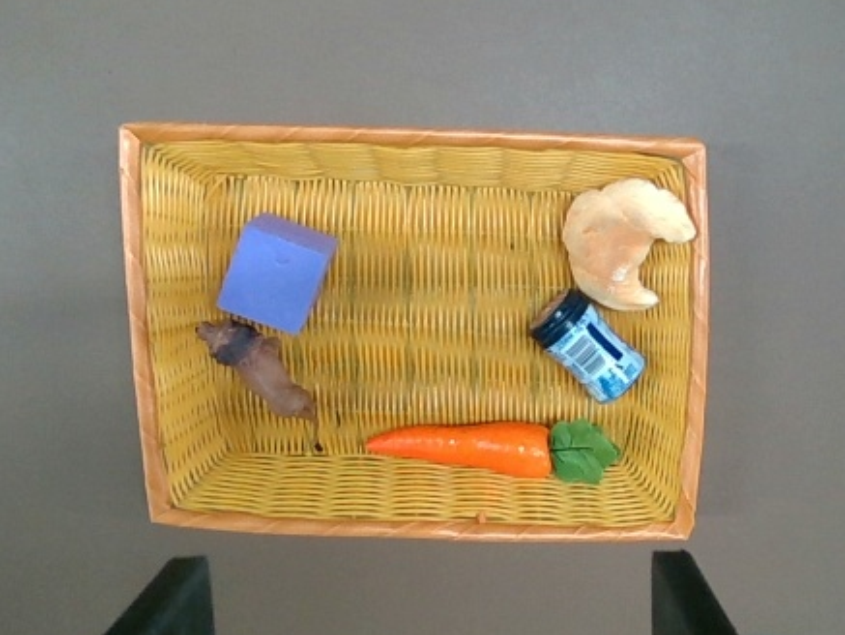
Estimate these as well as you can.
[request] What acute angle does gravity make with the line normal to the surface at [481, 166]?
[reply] Roughly 65°
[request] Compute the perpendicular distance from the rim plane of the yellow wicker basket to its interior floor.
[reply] Roughly 6.6 centimetres
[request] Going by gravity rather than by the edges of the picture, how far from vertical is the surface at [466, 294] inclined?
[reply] Roughly 90°
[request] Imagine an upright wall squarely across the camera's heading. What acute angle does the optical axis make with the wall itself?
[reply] Roughly 10°
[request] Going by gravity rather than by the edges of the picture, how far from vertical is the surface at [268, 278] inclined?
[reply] Roughly 88°
